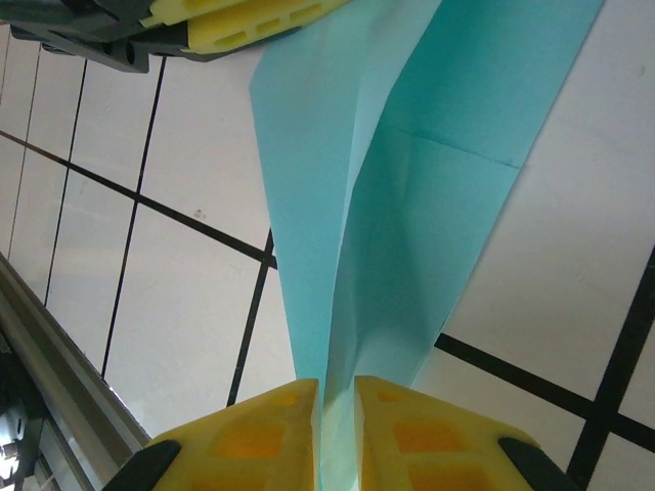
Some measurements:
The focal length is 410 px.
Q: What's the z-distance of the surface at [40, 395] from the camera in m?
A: Maybe 0.273m.
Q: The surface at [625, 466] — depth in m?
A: 0.075m from the camera.
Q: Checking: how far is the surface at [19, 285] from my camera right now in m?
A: Close to 0.315m.
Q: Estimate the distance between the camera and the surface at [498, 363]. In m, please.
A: About 0.090m.
